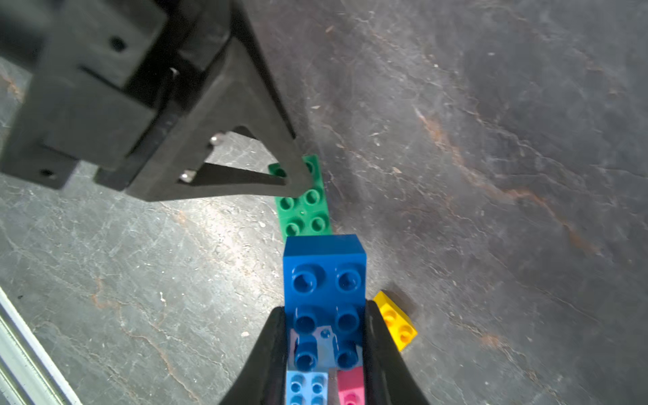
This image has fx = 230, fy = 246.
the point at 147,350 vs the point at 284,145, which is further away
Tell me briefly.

That's the point at 147,350.

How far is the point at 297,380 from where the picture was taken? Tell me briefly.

Depth: 4.3 in.

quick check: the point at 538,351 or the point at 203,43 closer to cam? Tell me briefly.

The point at 203,43 sits closer.

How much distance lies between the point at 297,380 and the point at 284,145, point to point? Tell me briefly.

~4.2 in

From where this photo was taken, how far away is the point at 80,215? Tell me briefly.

About 7.3 in from the camera.

